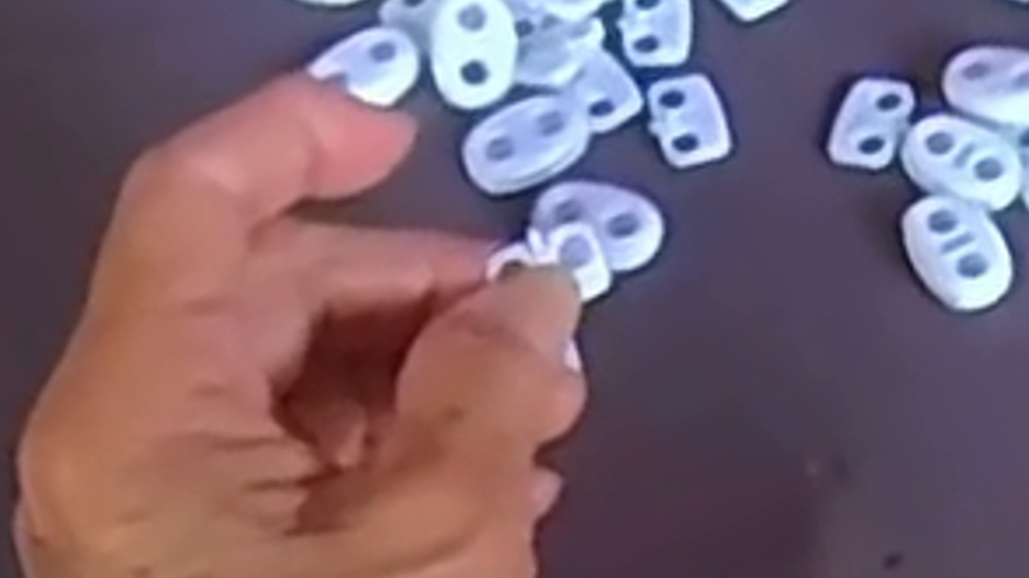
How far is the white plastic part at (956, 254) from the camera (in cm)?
38.0
